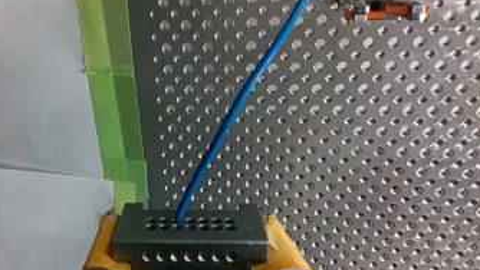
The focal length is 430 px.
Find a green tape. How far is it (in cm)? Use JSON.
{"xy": [98, 25], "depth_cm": 41.6}
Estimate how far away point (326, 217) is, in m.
0.454
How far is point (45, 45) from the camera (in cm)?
43.8
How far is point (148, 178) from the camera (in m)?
0.476
